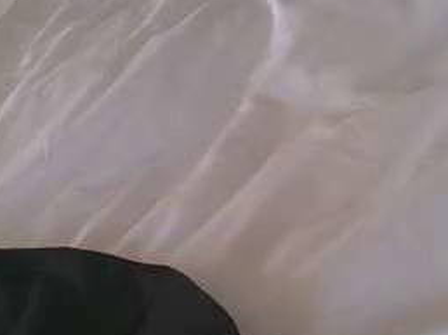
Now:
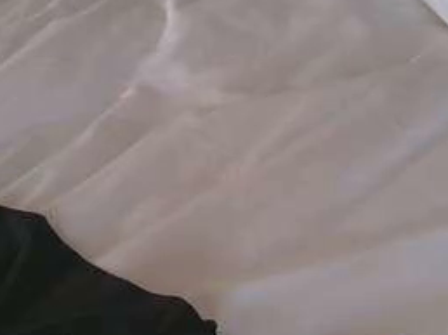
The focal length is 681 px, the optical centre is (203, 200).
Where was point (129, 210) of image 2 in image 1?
[270, 249]
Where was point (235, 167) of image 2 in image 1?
[387, 185]
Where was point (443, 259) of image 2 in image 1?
out of view
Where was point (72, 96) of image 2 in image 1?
[183, 118]
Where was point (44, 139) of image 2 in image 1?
[161, 172]
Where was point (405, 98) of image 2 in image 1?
out of view
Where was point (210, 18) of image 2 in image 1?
[322, 10]
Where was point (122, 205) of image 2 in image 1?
[260, 243]
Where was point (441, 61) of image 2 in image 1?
out of view
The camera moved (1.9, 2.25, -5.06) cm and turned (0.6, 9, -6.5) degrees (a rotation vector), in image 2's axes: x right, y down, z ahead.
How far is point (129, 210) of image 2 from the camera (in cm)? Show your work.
Same point in image 1: (270, 249)
Lens distortion: small
Without the rotation = (270, 249) rotated by (-0.6, -9, 6.5) degrees = (157, 257)
Shift in y = 257 − 210 = 47 px
Pixels from centre = 257 − 200 = 57 px
Depth = (focal length × move down − pixels from centre × move ahead) / shift = (681 × 2.25 − 57 × (-5.06)) / 47 = (1532.25 − (-288.42)) / 47 = 1820.67 / 47 = 38.7 cm
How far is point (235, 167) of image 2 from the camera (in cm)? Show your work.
Same point in image 1: (387, 185)
Lens distortion: small
Without the rotation = (387, 185) rotated by (-0.6, -9, 6.5) degrees = (276, 207)
Shift in x = 276 − 235 = 41 px
Pixels from centre = 276 − 203 = 73 px
Depth = (focal length × move right − pixels from centre × move ahead) / shift = (681 × 1.9 − 73 × (-5.06)) / 41 = (1293.9 − (-369.38)) / 41 = 1663.28 / 41 = 40.6 cm
